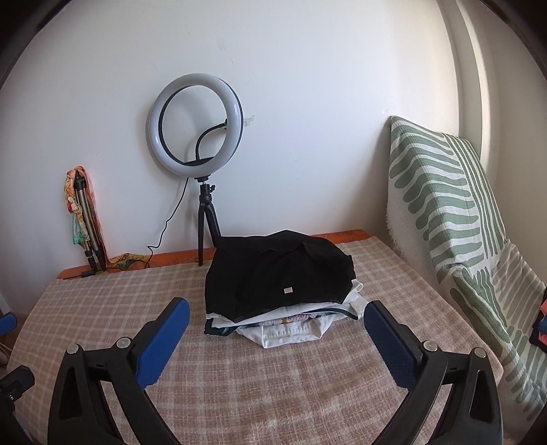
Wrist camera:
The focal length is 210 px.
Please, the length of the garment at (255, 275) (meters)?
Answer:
0.26 meters
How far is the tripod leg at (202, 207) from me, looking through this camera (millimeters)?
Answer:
516 millimeters
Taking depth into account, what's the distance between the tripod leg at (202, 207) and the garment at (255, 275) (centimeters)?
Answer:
25 centimeters
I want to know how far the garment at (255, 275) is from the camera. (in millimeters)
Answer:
371 millimeters
